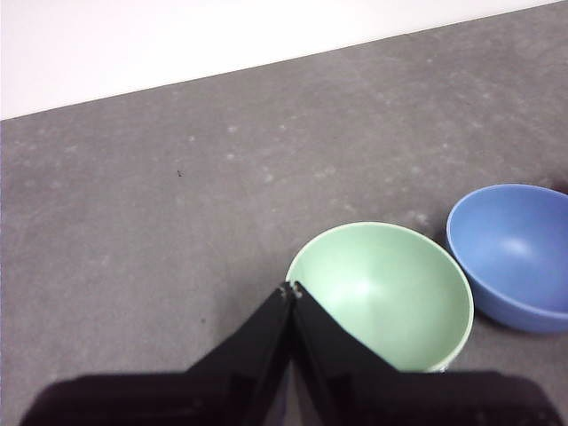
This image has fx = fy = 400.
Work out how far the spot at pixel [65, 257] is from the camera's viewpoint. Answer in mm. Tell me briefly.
The spot at pixel [65, 257] appears at a camera distance of 477 mm.

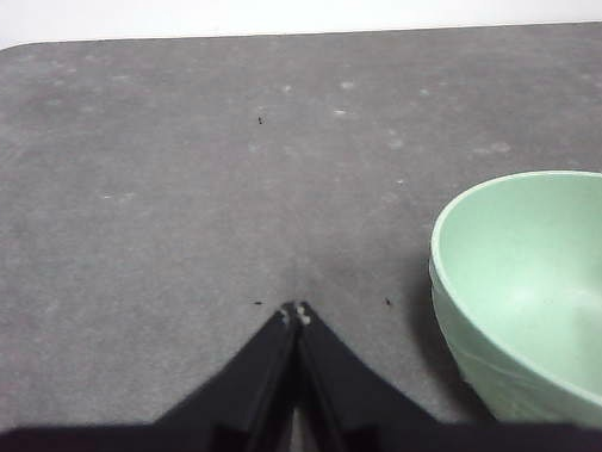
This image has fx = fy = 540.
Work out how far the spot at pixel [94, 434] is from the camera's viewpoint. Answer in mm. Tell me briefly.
The spot at pixel [94, 434] appears at a camera distance of 57 mm.

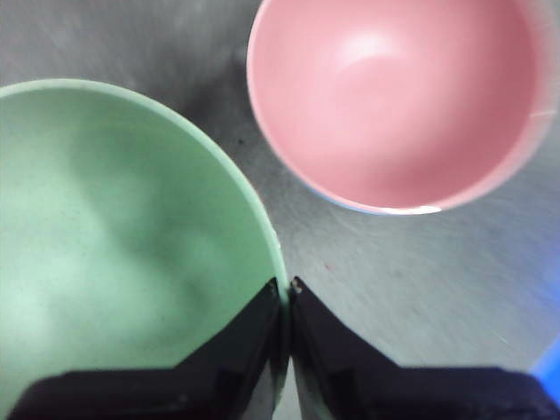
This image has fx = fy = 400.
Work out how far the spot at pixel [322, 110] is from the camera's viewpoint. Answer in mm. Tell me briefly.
The spot at pixel [322, 110] appears at a camera distance of 280 mm.

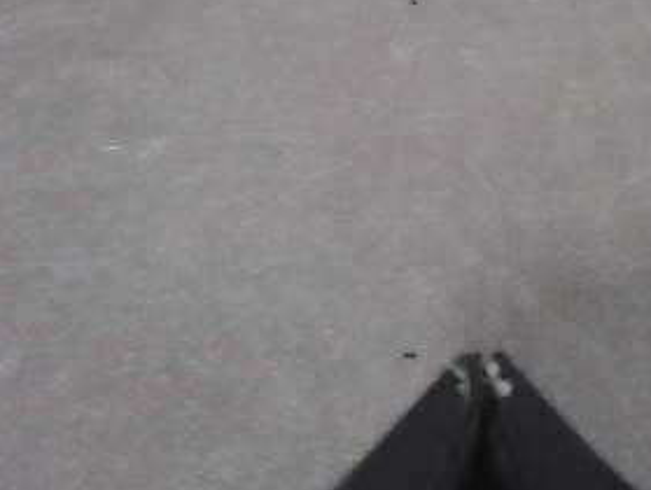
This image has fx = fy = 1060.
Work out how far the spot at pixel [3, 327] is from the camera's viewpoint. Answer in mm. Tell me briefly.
The spot at pixel [3, 327] appears at a camera distance of 336 mm.

